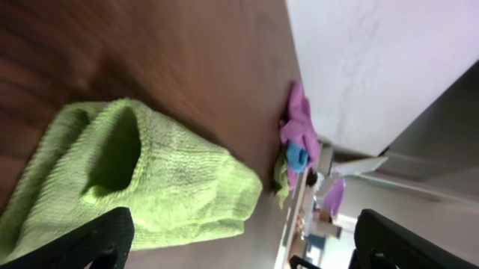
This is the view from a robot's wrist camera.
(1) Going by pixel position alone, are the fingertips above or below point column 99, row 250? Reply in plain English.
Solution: In the picture, the fingertips are above point column 99, row 250.
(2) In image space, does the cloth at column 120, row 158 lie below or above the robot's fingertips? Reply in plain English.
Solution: In the picture, the cloth at column 120, row 158 is above the robot's fingertips.
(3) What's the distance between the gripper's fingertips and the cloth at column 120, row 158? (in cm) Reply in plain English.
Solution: The cloth at column 120, row 158 is located 9.6 cm from the end effector's fingertips.
